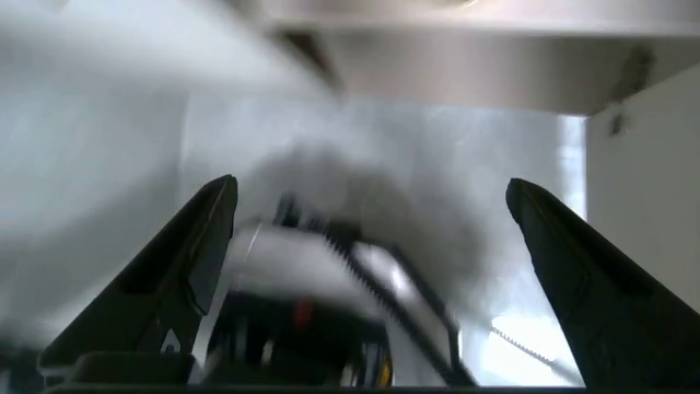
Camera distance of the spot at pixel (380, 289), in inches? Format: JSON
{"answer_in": 19.3}
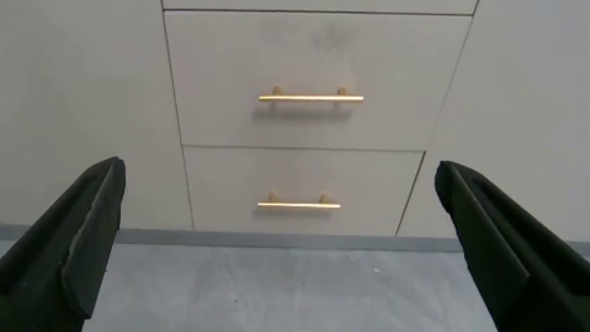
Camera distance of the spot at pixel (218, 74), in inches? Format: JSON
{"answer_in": 21.2}
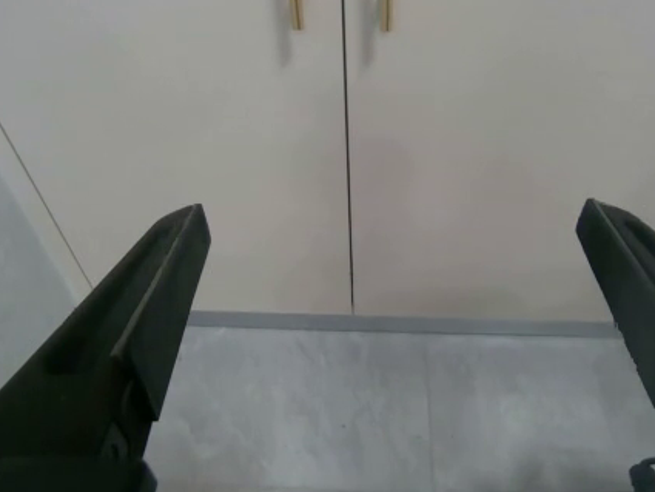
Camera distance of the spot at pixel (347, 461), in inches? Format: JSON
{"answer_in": 26.6}
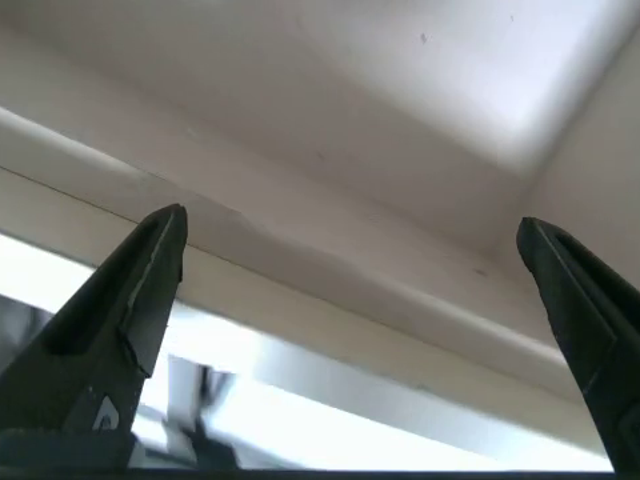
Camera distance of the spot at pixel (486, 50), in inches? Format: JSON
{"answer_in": 9.6}
